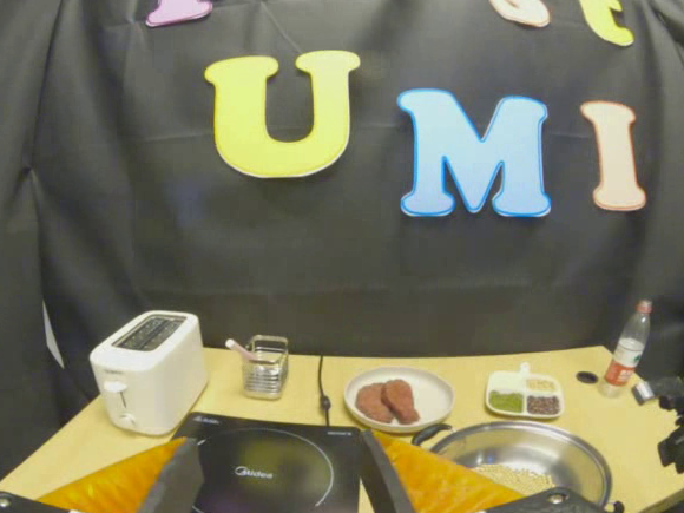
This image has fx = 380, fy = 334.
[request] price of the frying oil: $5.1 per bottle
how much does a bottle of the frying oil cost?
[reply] the frying oil costs $5.1 per bottle.
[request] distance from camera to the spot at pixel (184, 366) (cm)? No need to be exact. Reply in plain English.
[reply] 60 cm from the camera.
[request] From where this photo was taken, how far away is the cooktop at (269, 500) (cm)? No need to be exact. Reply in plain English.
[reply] 37 cm.
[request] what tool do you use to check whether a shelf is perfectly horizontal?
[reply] a spirit level
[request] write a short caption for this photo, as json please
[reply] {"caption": "a tabletop cooking setup in front of a black backdrop with colorful letters"}
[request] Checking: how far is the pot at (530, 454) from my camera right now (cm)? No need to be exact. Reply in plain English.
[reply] Looks like 46 cm.
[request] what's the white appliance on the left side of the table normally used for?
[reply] toasting slices of bread
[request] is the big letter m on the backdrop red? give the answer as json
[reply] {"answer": "no"}
